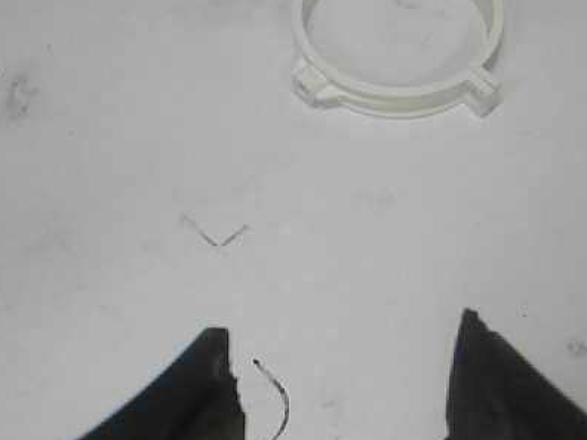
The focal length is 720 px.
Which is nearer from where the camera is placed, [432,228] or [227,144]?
[432,228]

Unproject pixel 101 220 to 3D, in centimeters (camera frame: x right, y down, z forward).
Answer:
(-9.7, 0.0, 38.0)

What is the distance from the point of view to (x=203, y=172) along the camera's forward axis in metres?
0.390

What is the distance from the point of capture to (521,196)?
0.371 metres

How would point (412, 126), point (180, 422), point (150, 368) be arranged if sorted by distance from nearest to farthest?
point (180, 422) < point (150, 368) < point (412, 126)

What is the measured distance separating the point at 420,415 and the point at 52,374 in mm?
168

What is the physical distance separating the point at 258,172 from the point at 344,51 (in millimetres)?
95

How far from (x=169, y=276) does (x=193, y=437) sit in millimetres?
276

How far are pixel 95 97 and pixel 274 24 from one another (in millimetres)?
111

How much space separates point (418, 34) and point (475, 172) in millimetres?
99

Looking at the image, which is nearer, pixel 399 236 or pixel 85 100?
pixel 399 236

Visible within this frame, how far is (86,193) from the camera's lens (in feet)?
1.273

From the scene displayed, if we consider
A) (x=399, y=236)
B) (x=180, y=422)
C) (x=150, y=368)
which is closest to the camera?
(x=180, y=422)

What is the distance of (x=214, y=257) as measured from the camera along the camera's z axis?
1.201 ft

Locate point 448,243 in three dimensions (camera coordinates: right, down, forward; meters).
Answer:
(0.078, 0.012, 0.360)

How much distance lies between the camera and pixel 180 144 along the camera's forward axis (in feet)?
1.308

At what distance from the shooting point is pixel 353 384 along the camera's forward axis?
0.331 metres

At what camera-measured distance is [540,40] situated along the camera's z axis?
41.7cm

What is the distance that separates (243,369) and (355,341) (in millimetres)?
53

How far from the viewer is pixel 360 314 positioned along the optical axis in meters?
0.347

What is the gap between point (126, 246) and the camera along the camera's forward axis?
372 mm

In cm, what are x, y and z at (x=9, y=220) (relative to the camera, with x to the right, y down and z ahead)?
(-14.3, 0.0, 38.4)

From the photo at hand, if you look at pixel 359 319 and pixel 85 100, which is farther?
pixel 85 100
